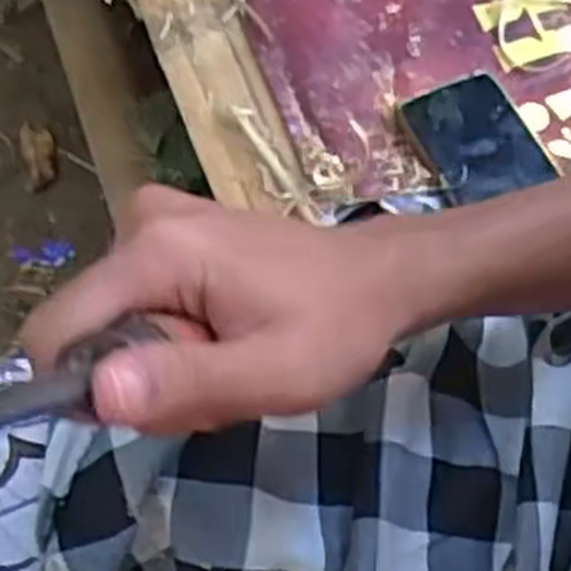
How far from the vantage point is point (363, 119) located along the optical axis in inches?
27.63

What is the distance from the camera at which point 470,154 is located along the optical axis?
0.660 metres

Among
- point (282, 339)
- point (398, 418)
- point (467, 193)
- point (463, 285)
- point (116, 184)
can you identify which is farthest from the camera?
point (116, 184)

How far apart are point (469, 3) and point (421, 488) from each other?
444 mm

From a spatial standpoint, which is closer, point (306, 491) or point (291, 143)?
point (306, 491)

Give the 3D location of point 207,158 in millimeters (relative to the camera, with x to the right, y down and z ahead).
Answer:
(-53, -87, 706)

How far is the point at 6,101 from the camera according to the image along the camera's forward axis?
4.068ft

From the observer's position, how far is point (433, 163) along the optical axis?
658mm

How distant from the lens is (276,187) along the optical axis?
669 mm

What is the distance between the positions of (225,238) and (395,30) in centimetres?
46.9

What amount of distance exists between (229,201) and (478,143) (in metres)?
0.169

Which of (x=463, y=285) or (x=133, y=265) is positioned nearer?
(x=133, y=265)

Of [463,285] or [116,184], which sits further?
[116,184]

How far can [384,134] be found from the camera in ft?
2.259

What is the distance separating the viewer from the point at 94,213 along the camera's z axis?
1.152 metres

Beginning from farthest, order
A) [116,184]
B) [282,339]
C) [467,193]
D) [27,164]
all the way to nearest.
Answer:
1. [27,164]
2. [116,184]
3. [467,193]
4. [282,339]

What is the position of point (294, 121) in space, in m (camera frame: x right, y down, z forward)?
(0.006, -0.111, 0.693)

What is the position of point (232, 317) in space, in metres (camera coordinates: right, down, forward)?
(-0.014, 0.009, 0.288)

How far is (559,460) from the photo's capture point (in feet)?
1.227

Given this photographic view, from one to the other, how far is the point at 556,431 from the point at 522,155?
0.331m

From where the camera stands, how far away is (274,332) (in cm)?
27.8

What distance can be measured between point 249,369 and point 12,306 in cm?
88.7

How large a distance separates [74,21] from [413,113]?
49.8 cm
